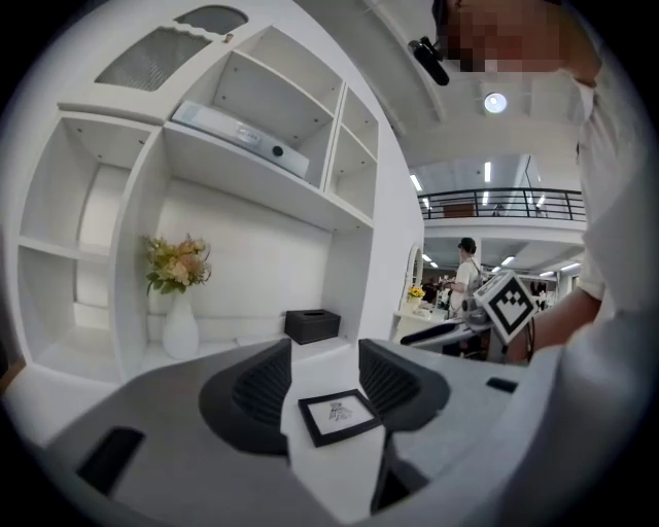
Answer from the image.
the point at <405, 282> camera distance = 162.4 cm.
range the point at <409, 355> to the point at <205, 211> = 58.6 cm.
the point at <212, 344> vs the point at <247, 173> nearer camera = The point at <247, 173>.
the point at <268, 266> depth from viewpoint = 56.5 cm.
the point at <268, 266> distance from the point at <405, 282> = 152.5 cm.
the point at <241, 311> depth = 49.5 cm.
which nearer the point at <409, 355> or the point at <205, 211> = The point at <409, 355>.
